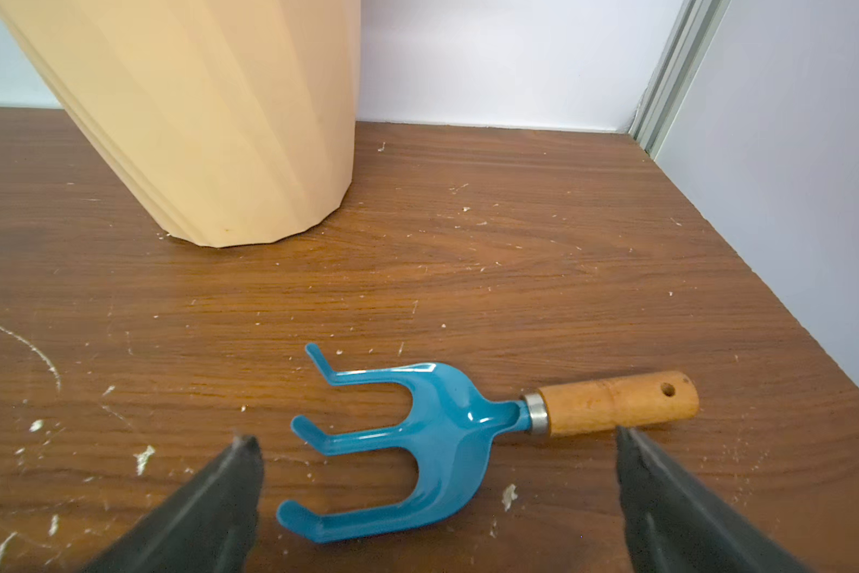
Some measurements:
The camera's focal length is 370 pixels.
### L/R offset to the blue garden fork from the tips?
1.1 cm to the right

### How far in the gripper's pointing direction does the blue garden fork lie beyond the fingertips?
6.3 cm

